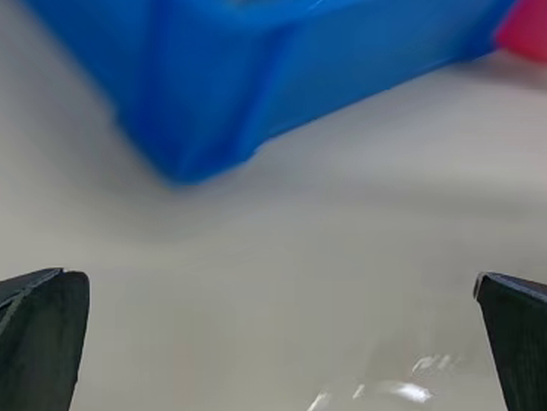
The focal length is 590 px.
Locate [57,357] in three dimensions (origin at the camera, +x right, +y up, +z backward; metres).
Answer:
(-0.031, -0.022, -0.083)

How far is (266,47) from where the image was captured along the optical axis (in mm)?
212

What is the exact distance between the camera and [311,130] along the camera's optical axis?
300 millimetres

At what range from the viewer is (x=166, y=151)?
24.3 cm

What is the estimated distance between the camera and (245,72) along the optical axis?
216 mm

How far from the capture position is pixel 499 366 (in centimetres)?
9.2

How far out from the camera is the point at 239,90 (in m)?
0.222

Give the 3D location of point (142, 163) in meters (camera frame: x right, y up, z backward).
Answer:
(-0.055, 0.017, -0.248)

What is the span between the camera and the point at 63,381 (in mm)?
86

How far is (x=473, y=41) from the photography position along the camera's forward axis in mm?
390

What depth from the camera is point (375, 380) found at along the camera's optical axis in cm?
22.0

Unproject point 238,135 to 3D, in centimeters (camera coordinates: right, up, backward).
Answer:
(-1.4, 2.8, -24.1)
